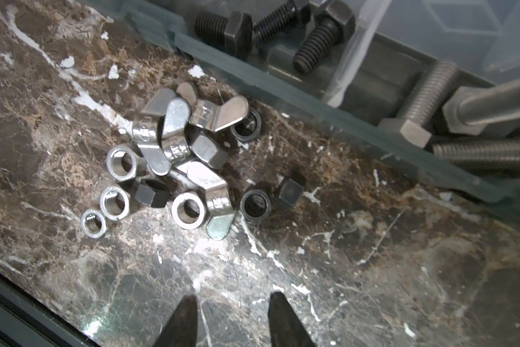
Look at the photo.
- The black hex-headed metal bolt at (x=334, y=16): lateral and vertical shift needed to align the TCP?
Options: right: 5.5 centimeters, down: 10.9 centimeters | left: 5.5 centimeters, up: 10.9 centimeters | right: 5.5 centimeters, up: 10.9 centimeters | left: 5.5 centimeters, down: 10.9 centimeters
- right: 5.5 centimeters, up: 10.9 centimeters
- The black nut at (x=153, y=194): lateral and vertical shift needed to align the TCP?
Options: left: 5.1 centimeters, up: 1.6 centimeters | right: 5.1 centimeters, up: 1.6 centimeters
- left: 5.1 centimeters, up: 1.6 centimeters
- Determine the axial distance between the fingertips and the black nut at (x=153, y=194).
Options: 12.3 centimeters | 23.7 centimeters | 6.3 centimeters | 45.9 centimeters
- 6.3 centimeters
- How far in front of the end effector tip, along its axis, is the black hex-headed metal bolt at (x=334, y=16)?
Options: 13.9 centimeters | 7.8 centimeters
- 7.8 centimeters
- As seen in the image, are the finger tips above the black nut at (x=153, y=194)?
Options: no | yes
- no
